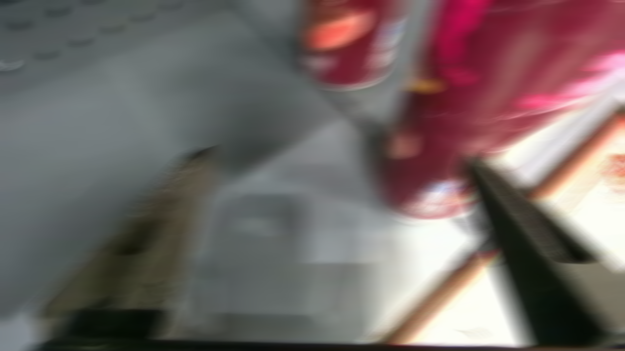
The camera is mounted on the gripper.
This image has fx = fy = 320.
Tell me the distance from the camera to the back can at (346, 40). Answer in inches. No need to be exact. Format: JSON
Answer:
{"answer_in": 8}
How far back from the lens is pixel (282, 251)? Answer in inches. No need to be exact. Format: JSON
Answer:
{"answer_in": 7}
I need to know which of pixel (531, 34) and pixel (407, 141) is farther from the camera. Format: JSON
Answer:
{"answer": "pixel (407, 141)"}
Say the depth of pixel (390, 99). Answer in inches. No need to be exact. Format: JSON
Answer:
{"answer_in": 10}
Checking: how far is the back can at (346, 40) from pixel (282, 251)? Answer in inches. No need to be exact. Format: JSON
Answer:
{"answer_in": 6}
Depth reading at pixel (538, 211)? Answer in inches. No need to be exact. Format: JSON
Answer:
{"answer_in": 4}
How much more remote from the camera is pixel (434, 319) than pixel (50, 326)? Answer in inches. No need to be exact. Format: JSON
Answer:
{"answer_in": 4}
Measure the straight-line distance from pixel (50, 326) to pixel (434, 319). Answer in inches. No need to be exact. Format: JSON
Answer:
{"answer_in": 7}
